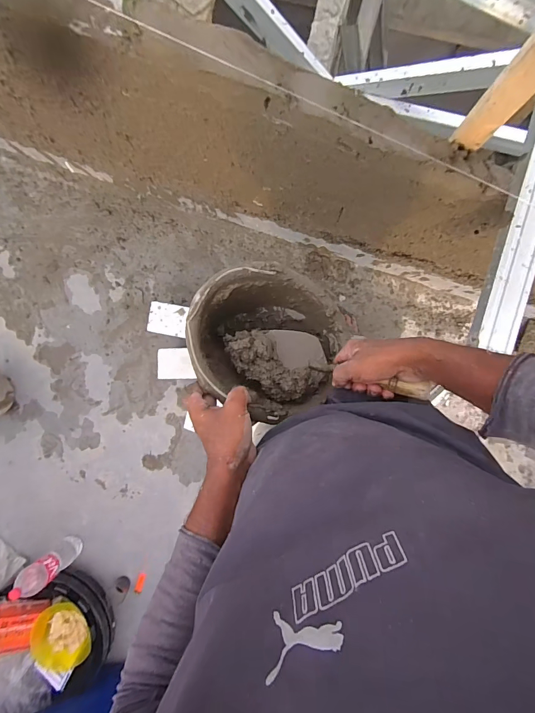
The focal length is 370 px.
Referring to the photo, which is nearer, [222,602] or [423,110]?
[222,602]

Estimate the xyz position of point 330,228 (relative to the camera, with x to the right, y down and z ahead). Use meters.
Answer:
(0.189, -0.384, 1.101)

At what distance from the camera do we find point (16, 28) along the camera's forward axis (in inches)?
26.39

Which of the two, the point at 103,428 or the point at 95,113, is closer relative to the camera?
the point at 95,113

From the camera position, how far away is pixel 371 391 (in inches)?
19.68

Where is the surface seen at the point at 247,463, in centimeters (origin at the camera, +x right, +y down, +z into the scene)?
(-2.4, 12.8, 44.0)

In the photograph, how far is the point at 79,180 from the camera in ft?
4.30

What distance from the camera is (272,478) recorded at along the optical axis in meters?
0.35

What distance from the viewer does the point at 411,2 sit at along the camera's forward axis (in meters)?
1.57

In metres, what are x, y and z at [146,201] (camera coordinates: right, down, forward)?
(-0.424, -0.545, 1.294)

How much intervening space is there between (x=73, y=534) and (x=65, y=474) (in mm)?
218

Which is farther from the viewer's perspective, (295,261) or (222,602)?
(295,261)

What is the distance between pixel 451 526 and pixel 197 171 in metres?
1.08

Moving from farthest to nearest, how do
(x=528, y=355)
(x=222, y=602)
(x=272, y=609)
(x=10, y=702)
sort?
(x=10, y=702), (x=528, y=355), (x=222, y=602), (x=272, y=609)

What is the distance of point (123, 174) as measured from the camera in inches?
46.91

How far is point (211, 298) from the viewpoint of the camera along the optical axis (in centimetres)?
54.8

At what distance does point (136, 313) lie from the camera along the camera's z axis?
4.411ft

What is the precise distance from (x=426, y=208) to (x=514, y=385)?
57.8 centimetres

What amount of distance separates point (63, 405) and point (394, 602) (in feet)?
4.72

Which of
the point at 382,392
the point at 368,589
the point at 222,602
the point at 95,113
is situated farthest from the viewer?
the point at 95,113

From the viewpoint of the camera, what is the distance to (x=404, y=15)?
1.61m

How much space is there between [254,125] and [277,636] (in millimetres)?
803

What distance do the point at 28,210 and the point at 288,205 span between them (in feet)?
3.23
